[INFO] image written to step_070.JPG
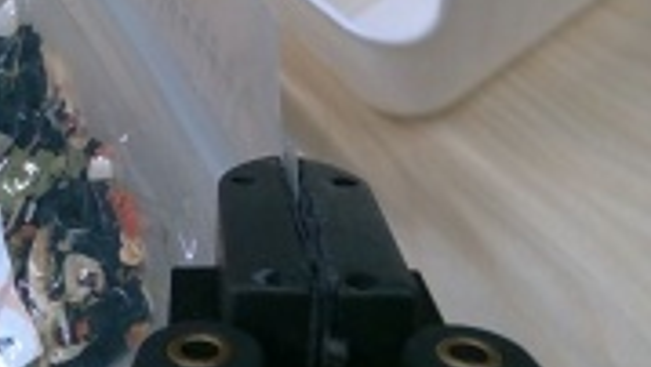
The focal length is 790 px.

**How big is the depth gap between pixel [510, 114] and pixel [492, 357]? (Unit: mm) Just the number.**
195

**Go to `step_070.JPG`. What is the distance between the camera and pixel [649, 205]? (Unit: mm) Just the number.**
248

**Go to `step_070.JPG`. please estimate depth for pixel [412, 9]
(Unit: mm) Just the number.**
296

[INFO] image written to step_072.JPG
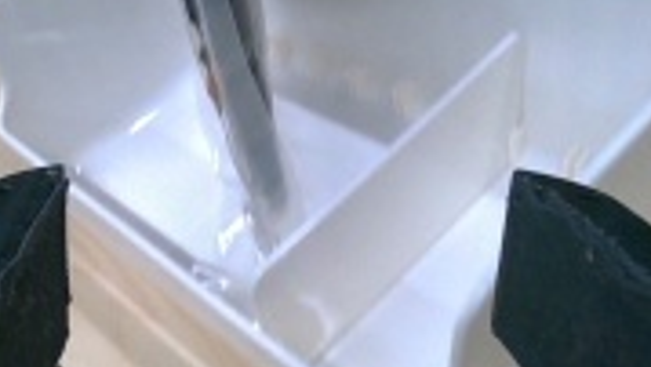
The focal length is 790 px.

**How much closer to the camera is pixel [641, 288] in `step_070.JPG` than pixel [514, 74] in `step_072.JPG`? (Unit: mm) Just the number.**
37

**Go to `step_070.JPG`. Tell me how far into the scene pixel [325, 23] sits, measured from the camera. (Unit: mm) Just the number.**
239

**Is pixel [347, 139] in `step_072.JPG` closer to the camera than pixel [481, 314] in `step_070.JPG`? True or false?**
False

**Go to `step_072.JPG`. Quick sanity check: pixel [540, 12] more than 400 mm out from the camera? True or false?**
False

